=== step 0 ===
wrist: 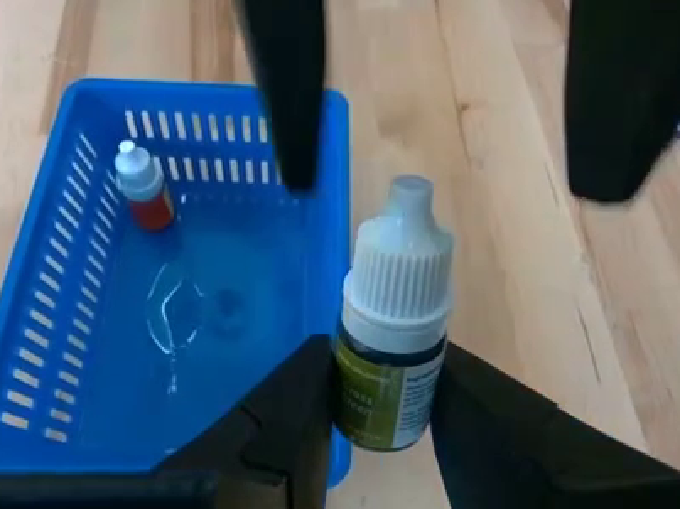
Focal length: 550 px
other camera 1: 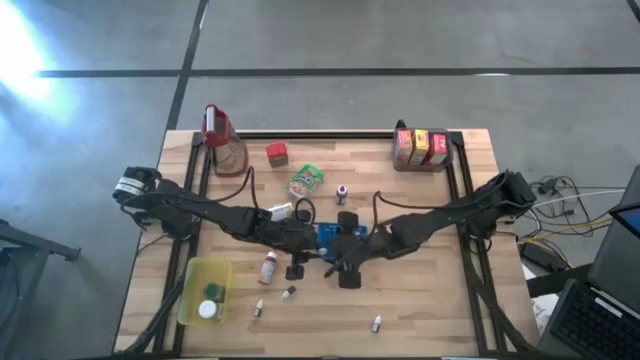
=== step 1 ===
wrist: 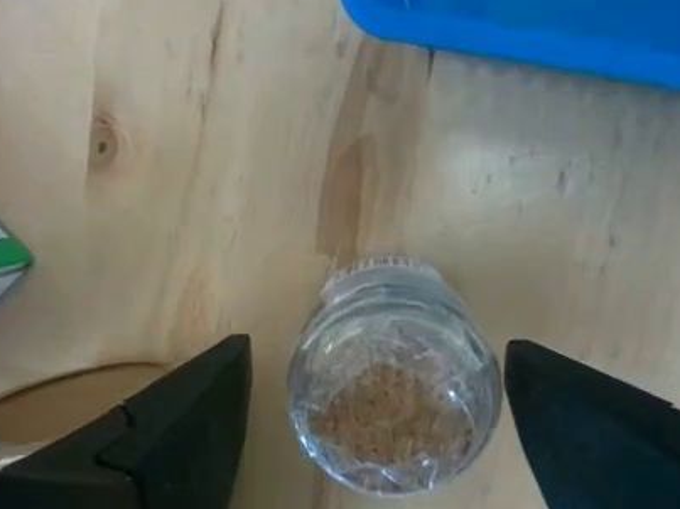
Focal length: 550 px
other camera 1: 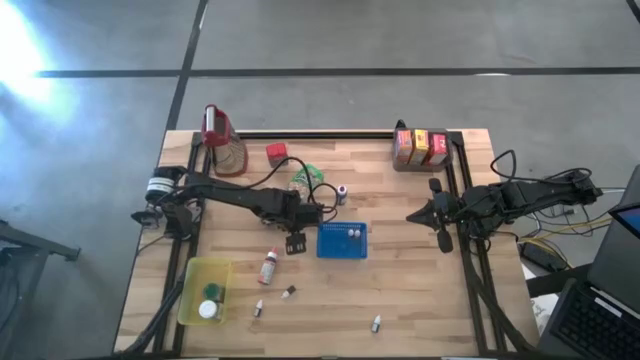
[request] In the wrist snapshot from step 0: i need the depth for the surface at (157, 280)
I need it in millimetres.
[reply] 239
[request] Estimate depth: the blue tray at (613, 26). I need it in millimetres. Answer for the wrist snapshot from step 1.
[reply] 133
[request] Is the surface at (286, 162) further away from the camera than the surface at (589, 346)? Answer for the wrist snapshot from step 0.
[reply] no
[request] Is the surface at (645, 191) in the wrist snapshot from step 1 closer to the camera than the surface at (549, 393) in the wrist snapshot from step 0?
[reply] yes
